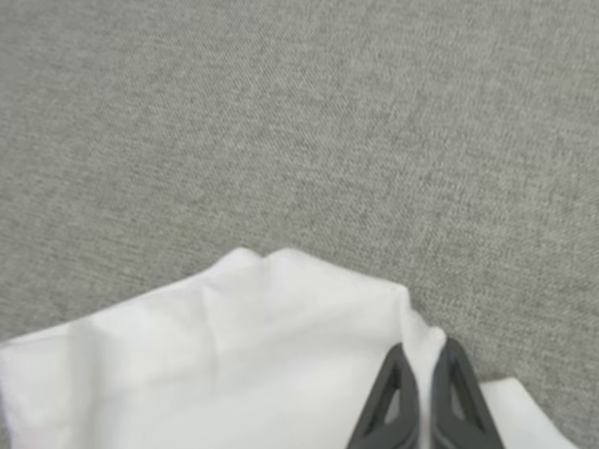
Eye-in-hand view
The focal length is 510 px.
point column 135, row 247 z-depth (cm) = 16.0
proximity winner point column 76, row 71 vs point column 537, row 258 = point column 537, row 258
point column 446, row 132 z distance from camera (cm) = 16.1
